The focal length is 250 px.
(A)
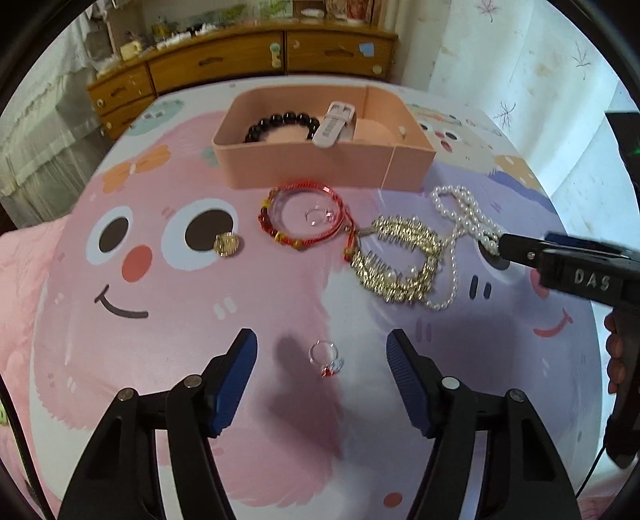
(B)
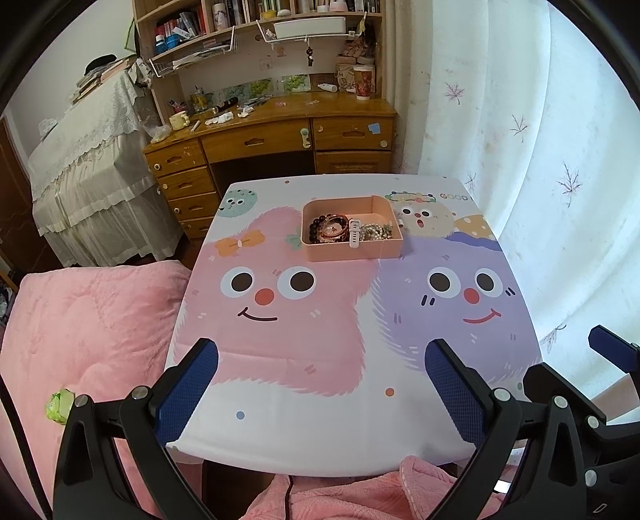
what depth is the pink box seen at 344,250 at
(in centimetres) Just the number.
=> 42.9
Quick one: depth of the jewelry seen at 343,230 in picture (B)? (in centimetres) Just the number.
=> 46.8
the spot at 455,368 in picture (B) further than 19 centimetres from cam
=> No
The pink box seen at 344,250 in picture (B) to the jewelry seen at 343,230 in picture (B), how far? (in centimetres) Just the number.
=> 5.6
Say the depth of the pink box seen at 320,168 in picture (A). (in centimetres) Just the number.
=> 18.2
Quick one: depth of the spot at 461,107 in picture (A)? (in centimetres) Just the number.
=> 33.2
